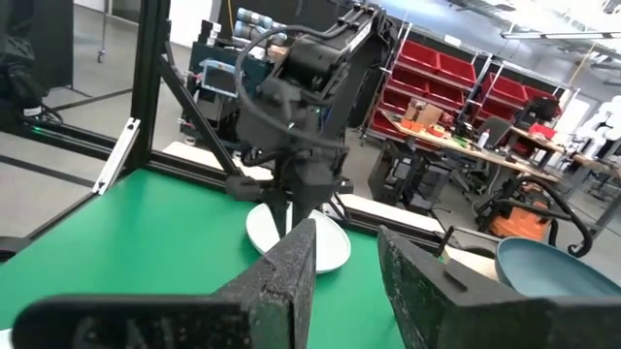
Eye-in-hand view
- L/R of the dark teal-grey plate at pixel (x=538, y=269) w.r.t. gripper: right
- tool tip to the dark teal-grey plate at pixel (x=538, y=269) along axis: 10 inches
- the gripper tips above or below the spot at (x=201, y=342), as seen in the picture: above
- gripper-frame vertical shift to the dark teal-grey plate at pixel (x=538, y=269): 8 inches down
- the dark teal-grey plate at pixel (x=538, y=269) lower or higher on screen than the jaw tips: lower
